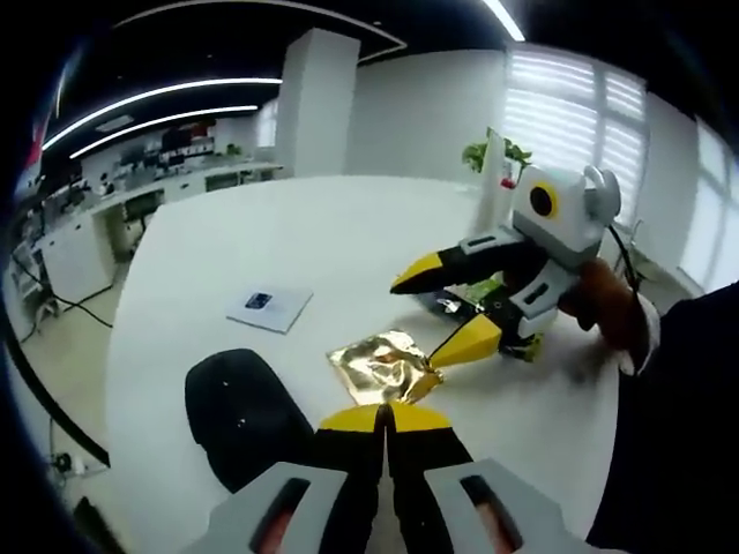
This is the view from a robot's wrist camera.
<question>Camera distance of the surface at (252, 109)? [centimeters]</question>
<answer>389.5 cm.</answer>
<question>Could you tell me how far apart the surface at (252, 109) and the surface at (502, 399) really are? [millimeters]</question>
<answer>6500 mm.</answer>
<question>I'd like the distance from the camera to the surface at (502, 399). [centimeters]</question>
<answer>14.3 cm.</answer>
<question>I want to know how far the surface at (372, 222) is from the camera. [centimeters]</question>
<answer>44.1 cm.</answer>
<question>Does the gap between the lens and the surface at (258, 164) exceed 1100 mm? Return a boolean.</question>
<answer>True</answer>
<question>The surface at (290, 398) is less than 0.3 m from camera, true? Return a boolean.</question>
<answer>True</answer>
